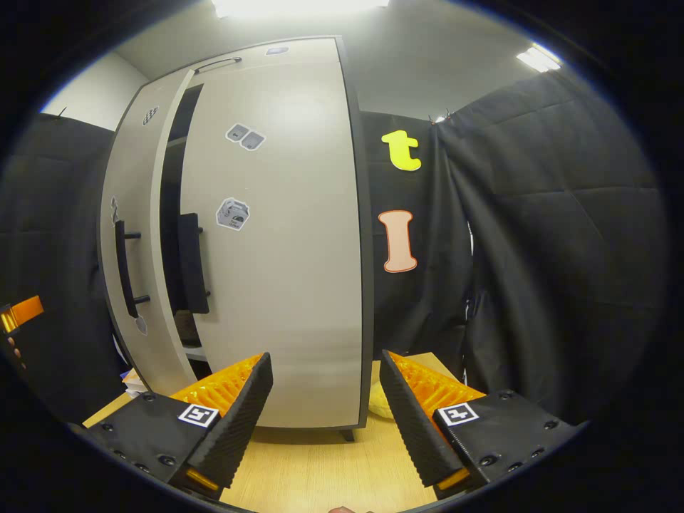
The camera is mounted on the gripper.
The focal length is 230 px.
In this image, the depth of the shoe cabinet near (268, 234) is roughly 28.4cm.
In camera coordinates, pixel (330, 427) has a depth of 31.7cm.
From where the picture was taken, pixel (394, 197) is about 105.4cm away.
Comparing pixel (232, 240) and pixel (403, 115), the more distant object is pixel (403, 115).
